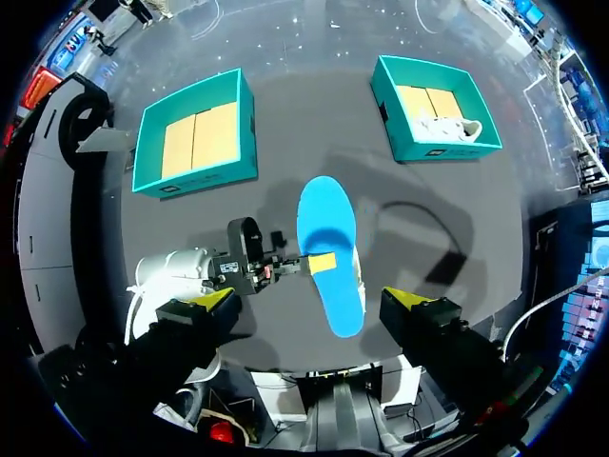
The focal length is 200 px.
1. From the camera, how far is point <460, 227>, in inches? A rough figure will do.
20 inches
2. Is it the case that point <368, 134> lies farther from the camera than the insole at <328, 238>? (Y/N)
Y
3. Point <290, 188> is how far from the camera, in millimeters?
541 millimeters
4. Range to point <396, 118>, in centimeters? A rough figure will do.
45 centimeters
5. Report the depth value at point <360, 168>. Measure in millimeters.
533 millimeters
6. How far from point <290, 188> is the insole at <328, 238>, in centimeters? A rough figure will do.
28 centimeters
